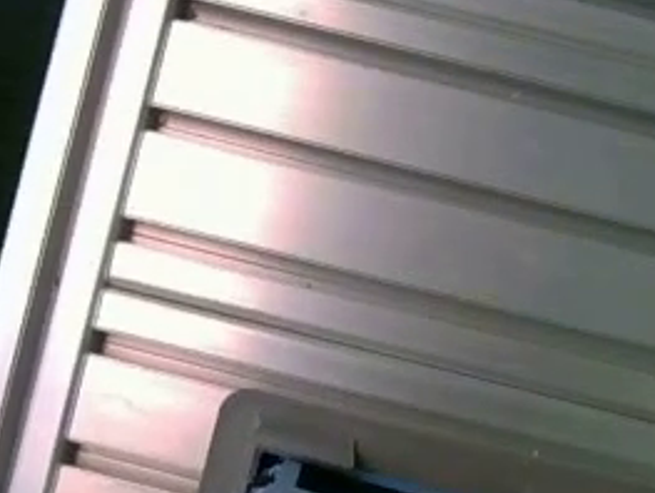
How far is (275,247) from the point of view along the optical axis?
0.344 m

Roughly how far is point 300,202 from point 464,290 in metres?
0.064

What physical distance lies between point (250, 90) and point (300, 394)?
0.351ft

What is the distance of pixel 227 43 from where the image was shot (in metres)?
0.351

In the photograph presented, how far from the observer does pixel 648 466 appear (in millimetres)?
334

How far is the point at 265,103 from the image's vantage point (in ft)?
1.145

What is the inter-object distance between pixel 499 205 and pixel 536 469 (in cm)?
9.2

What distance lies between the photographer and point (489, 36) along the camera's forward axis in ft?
1.147

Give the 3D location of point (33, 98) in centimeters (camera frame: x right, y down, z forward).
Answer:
(-34.4, -17.1, 117.6)

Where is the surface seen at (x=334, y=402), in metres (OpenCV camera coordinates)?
(0.003, 0.054, 0.338)

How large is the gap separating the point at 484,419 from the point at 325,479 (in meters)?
0.082

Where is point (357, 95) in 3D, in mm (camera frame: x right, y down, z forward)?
(10, -52, 348)

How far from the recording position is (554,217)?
343mm

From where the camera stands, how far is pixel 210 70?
1.149 feet

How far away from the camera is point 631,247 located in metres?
0.342

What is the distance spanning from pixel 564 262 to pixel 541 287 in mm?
12

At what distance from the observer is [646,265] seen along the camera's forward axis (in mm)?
341

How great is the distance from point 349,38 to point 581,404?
0.150 metres
